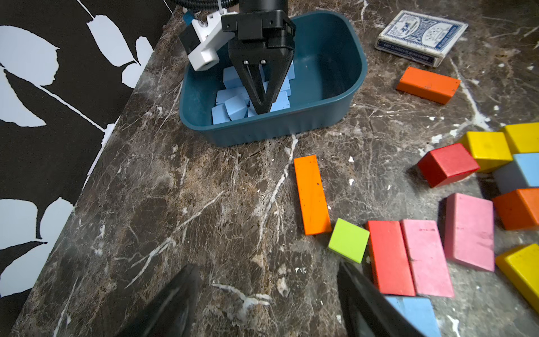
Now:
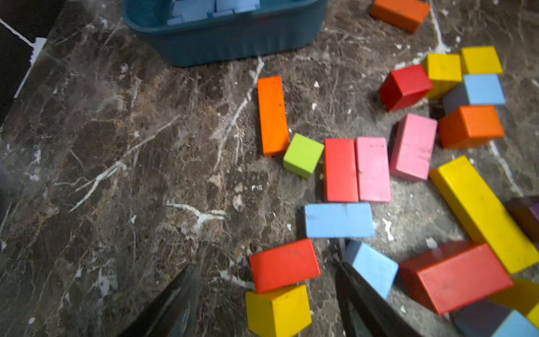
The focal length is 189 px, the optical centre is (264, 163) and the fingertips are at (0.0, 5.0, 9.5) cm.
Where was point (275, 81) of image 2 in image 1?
[311, 160]
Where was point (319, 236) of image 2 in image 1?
out of view
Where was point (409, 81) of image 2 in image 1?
[451, 162]
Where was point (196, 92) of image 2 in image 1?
[236, 169]
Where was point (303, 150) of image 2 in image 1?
[349, 238]
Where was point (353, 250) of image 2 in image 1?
out of view
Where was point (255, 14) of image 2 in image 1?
[291, 112]
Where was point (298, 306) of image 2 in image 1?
out of view
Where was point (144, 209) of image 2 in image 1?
[191, 289]
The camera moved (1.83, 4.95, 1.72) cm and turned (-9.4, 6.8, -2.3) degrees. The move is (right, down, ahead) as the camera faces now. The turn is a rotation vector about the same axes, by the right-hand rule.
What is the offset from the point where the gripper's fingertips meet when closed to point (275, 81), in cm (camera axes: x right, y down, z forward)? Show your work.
Match in image 1: (311, 160)
Lens distortion: small, but non-square pixels can throw off triangulation
Depth ≈ 22.5 cm
Right of the camera ≈ 1.3 cm
Down from the camera ≈ -9.0 cm
From the fingertips = (right, down, depth) − fingertips = (1.3, -9.0, 22.5) − (0.0, 5.0, 9.5) = (1.3, -14.0, 13.0) cm
Between the fingers? no
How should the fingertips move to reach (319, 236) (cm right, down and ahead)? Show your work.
Match in image 1: out of view, so can't triangulate
Depth ≈ 17.3 cm
Right of the camera ≈ 5.0 cm
Down from the camera ≈ 6.3 cm
From the fingertips = (right, down, depth) − fingertips = (5.0, 6.3, 17.3) − (0.0, 5.0, 9.5) = (5.0, 1.3, 7.8) cm
Between the fingers? no
